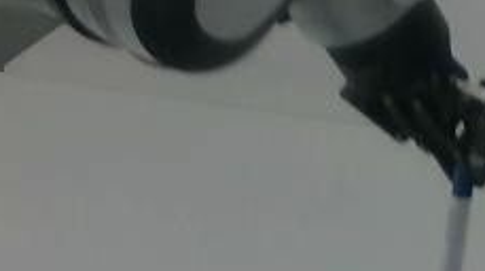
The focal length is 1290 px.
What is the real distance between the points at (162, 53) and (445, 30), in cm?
20.8
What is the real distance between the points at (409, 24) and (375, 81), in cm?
4.4
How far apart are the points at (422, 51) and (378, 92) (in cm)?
3.9
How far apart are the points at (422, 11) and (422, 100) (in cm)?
6.8
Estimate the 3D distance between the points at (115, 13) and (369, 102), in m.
0.26
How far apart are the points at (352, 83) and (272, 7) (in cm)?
13.9
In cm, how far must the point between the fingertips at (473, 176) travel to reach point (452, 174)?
1.8
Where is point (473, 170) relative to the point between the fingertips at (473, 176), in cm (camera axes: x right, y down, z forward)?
-0.1, -0.4, -2.4
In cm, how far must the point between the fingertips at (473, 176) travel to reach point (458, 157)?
4.5
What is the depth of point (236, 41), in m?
0.67
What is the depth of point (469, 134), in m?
0.86
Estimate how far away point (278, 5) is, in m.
0.68
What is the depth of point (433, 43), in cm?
78.9
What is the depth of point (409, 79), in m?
0.79
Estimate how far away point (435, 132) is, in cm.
84.7
